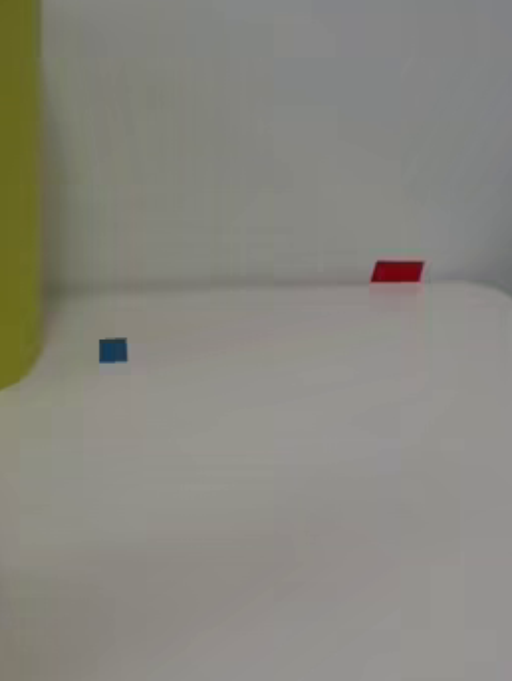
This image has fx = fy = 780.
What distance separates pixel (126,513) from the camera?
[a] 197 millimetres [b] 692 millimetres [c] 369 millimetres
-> [c] 369 millimetres
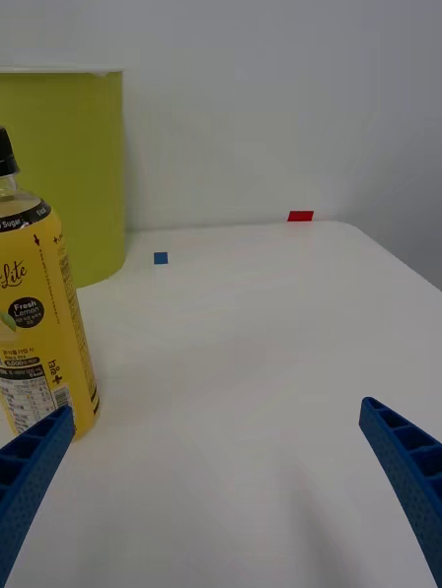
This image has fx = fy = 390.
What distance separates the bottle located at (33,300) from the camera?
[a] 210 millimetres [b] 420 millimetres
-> [a] 210 millimetres
